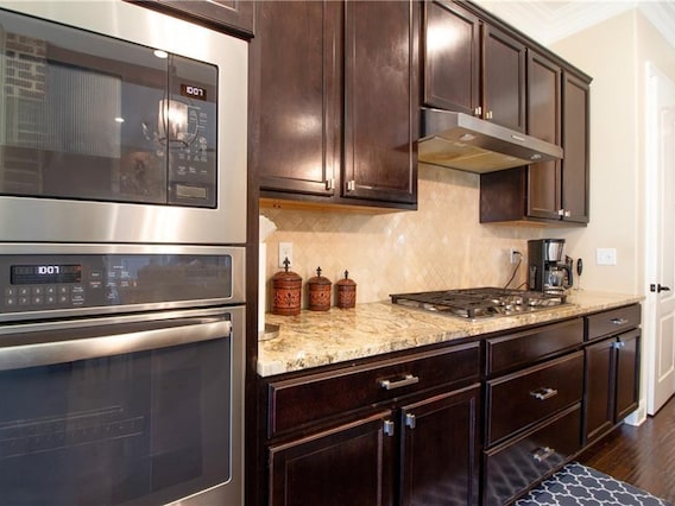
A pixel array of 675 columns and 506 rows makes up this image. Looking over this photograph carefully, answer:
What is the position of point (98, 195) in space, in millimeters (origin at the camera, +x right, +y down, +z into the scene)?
(-483, -116, 717)

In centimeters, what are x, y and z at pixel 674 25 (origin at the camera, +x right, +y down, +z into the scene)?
(257, -174, 294)

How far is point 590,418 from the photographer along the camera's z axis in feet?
6.96

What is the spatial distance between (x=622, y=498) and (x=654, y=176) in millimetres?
2126

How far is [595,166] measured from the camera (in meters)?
2.84

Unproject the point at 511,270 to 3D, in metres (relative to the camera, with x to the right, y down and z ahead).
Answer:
(1.34, 0.13, 2.91)

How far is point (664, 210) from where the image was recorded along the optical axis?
2859 mm

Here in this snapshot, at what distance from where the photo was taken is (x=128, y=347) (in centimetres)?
72

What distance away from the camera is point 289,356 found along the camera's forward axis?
1.00 metres

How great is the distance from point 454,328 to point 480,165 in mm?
1363

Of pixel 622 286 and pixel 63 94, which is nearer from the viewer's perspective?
pixel 63 94

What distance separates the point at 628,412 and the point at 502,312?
161cm

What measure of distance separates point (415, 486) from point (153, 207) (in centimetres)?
122

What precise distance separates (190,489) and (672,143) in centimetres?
386

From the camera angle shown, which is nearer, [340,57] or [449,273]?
[340,57]

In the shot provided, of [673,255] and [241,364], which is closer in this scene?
[241,364]

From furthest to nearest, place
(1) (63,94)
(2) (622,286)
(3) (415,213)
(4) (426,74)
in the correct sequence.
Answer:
(2) (622,286), (3) (415,213), (4) (426,74), (1) (63,94)

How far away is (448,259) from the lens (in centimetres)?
245

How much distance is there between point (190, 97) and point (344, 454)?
1.05 meters

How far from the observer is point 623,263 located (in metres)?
2.68

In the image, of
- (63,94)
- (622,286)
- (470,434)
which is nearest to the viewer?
(63,94)

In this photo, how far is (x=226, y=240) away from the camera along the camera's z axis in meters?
0.86

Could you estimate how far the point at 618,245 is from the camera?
271 cm
